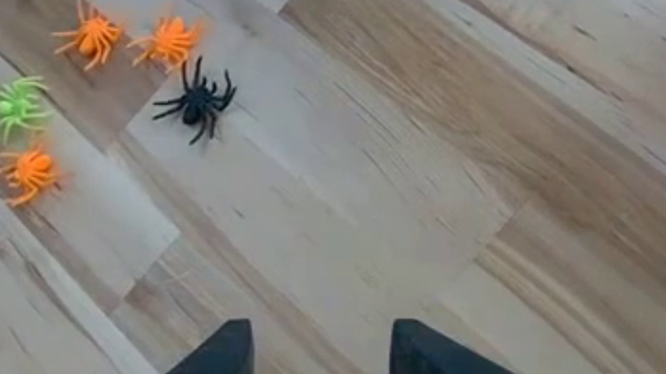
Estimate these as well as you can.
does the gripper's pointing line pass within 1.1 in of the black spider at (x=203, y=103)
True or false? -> False
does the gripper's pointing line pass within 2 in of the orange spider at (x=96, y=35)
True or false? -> False
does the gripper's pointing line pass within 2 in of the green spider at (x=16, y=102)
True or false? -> False
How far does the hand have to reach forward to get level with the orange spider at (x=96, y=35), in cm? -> 18.3 cm
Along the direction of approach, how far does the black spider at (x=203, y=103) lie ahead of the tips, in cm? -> 15.4 cm
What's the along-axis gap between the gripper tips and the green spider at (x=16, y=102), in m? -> 0.180 m
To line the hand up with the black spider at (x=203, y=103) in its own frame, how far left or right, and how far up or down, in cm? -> Left by 3.8 cm; up by 2.0 cm
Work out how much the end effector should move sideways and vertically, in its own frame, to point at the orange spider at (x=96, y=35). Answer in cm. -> Left by 8.6 cm; up by 4.5 cm
